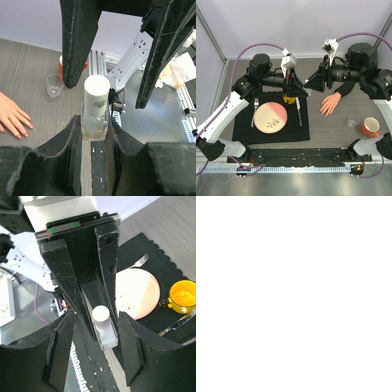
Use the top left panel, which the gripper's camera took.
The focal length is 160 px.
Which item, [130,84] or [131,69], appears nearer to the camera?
[131,69]

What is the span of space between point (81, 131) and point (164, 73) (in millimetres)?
839

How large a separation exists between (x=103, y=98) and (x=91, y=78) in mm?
14

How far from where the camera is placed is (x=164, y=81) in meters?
0.861

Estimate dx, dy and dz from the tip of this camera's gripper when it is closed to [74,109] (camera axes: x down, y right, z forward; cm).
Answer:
(2.5, -8.6, 45.3)

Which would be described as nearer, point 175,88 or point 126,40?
point 126,40

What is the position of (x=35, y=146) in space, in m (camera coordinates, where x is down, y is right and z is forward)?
(0.148, -0.191, 0.487)

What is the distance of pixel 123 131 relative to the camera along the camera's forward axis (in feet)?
0.326

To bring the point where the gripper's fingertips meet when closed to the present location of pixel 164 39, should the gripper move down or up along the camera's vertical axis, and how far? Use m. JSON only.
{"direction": "up", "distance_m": 0.047}

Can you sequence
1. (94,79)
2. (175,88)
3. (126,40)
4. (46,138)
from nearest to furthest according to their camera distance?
(94,79) < (46,138) < (126,40) < (175,88)

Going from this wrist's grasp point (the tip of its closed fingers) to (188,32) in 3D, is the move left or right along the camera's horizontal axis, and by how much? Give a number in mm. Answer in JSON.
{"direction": "right", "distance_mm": 72}

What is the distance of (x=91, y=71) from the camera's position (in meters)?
0.739

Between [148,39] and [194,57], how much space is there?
7.758ft

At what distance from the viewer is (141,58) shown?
0.426 metres

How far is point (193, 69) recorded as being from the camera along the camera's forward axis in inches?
30.46

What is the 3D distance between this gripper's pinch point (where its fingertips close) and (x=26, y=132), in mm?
414

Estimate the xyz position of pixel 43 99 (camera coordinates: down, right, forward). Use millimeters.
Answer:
(7, -197, 579)

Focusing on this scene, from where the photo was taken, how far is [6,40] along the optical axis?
66.4 centimetres

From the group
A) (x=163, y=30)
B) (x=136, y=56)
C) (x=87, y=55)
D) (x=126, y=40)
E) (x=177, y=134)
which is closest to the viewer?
(x=163, y=30)

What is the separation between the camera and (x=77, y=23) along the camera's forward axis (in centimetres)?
9.0

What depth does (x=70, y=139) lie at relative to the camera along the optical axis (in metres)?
0.089

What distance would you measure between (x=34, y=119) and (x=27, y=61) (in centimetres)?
25.6

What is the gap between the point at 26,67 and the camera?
0.627 m

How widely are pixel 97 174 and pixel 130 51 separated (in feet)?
1.274

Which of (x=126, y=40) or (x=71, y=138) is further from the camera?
(x=126, y=40)

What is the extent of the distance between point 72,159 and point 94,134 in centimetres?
4.3

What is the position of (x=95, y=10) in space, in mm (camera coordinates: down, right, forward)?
(-61, -2, 112)
